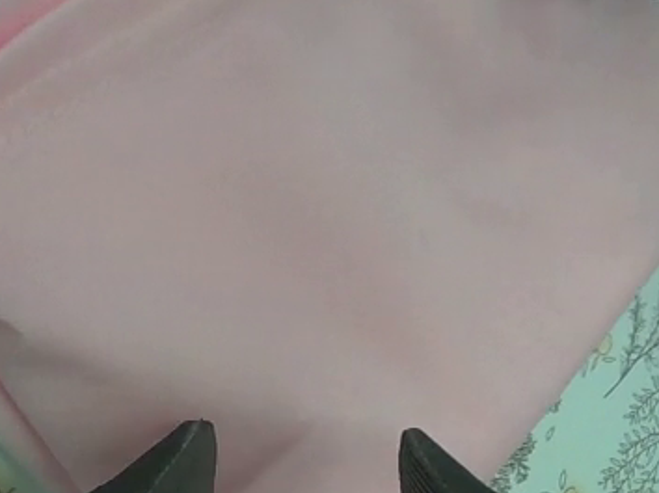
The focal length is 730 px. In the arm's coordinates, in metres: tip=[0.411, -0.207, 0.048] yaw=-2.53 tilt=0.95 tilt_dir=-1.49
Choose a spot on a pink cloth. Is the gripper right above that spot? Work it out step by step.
Pink cloth: at (315, 177)
Going straight down, the gripper lands at: (227, 417)
Offset right in the picture: about 0.025 m
Offset up in the picture: about 0.058 m
Picture right, in the arm's axes = (cos(yaw), sin(yaw)) = (cos(-2.53), sin(-2.53)) = (-0.819, -0.574)
Picture up, in the arm's axes = (-sin(yaw), cos(yaw)) = (0.574, -0.819)
Move = offset right * picture right + offset up * picture up = 0.025 * (-0.819, -0.574) + 0.058 * (0.574, -0.819) = (0.013, -0.062) m
Goal = tip + move = (0.411, -0.207) + (0.013, -0.062) = (0.424, -0.269) m
Distance to move = sqrt(0.013^2 + (-0.062)^2) = 0.063 m
Lined up (within 0.02 m)? 0.063 >= 0.02, so no
